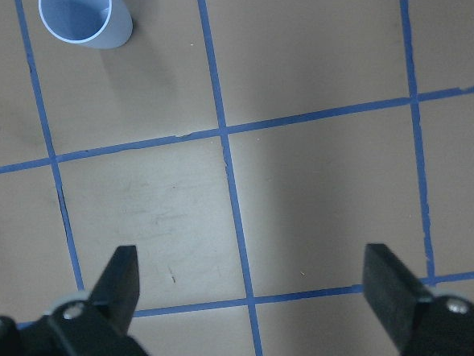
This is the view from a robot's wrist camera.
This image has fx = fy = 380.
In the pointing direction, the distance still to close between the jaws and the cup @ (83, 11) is 34.0 centimeters.
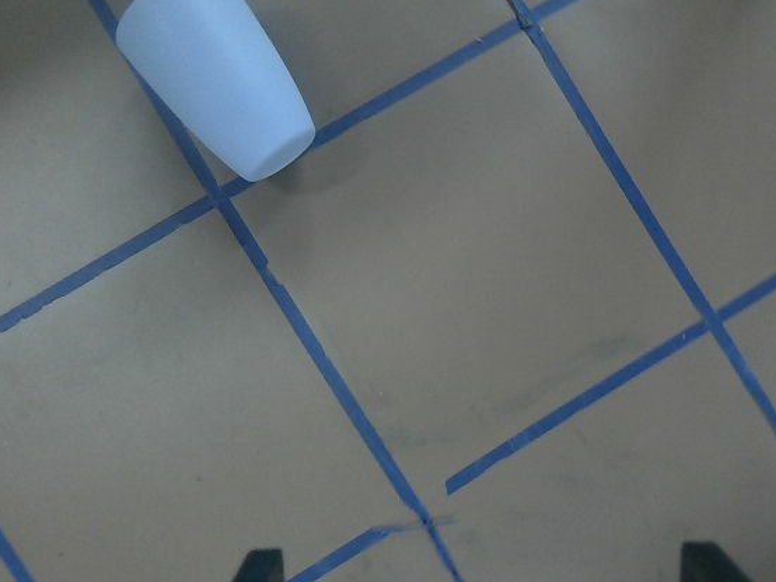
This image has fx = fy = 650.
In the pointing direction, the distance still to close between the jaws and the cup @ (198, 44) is 21.6 centimeters.
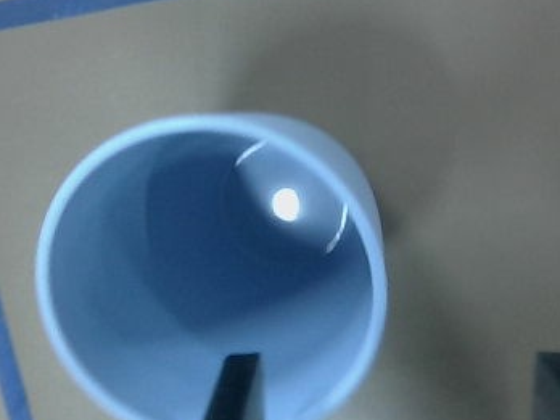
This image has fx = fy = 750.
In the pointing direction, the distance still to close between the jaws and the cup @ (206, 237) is 10.3 centimeters.
